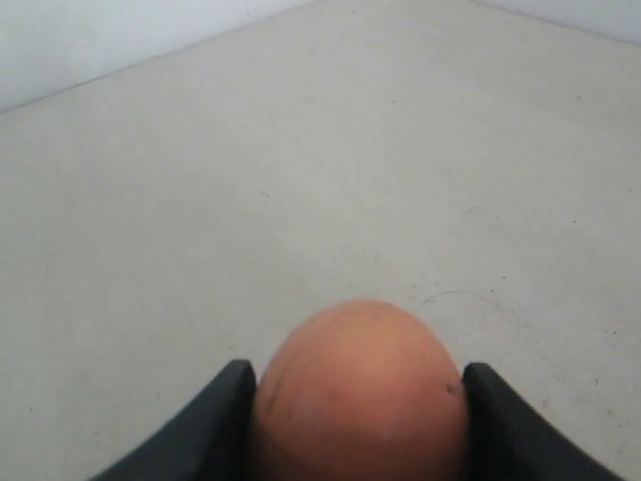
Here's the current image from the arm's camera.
Operator: How far from the tips of my gripper is the brown egg? Round it. Reply in plain English.
Robot: Straight-line range from the fingertips to the brown egg: 3 centimeters.
